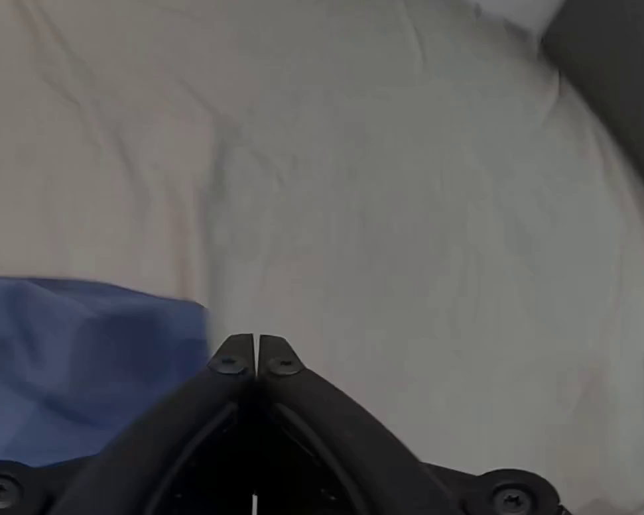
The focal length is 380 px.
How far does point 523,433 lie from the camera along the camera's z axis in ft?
0.988

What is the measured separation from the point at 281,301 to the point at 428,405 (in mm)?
143

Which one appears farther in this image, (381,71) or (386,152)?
(381,71)

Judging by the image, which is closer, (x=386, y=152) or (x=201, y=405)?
(x=201, y=405)

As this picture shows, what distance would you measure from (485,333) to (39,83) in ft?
1.626

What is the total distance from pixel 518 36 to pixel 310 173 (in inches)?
56.39

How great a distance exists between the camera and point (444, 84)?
0.615 m

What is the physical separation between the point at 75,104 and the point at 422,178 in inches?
14.90

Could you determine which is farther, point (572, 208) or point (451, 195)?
point (572, 208)

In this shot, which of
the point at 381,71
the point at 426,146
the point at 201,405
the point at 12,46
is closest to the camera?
the point at 201,405

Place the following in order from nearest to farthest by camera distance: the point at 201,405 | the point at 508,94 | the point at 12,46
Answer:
the point at 201,405 → the point at 12,46 → the point at 508,94

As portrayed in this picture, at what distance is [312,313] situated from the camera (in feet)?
0.932

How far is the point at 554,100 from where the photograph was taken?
2.999 ft

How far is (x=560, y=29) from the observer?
3.538 feet

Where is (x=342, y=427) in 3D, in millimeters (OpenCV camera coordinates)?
(5, 35, 73)

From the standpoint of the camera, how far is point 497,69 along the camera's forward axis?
82.8 cm

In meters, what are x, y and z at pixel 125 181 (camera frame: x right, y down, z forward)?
(-0.155, -0.055, 0.266)

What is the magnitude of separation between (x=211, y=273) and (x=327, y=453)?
0.700 feet

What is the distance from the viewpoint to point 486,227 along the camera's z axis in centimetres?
42.9

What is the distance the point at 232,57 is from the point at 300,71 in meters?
0.093

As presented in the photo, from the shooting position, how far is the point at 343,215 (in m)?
0.345

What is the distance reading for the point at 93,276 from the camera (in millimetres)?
223

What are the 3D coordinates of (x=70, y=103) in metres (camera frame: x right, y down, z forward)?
(-0.232, -0.134, 0.274)
